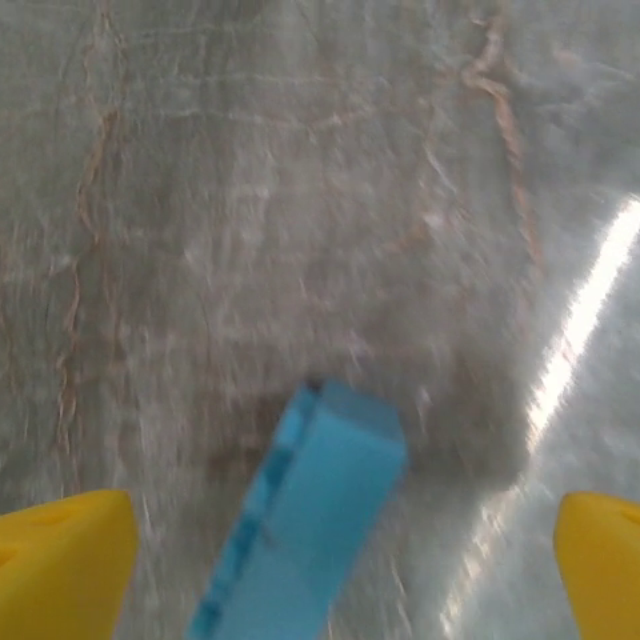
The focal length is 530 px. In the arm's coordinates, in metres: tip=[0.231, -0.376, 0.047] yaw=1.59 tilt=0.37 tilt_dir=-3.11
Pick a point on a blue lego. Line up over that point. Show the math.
Blue lego: at (315, 528)
Spot straight below the gripper: (344, 498)
Error right in the image ~ -0.006 m
Error up in the image ~ -0.006 m
Image right, in the arm's axes = (cos(yaw), sin(yaw)) = (cos(1.59), sin(1.59)) = (-0.019, 1.000)
Image up, in the arm's axes = (-sin(yaw), cos(yaw)) = (-1.000, -0.019)
Move = error right * image right + error up * image up = -0.006 * (-0.019, 1.000) + (-0.006) * (-1.000, -0.019) = (0.006, -0.006) m
Goal = tip + move = (0.231, -0.376) + (0.006, -0.006) = (0.237, -0.382) m
Distance to move = sqrt(0.006**2 + (-0.006)**2) = 0.008 m
Lined up before the move (within 0.02 m)? 0.008 < 0.02, so yes
